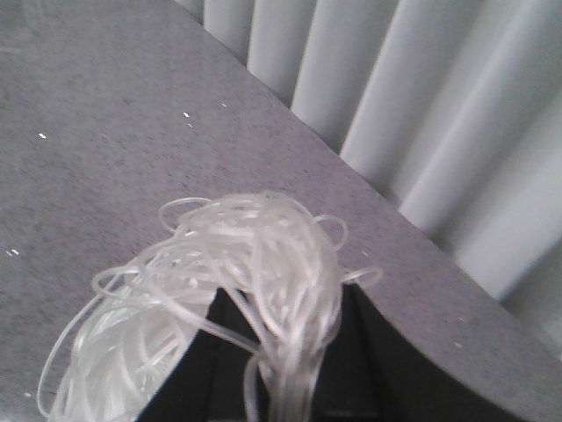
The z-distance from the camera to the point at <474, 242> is 22.9 inches.
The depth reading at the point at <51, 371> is 16.3 inches.
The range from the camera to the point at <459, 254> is 24.0 inches.
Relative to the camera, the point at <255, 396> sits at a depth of 3.0 inches.
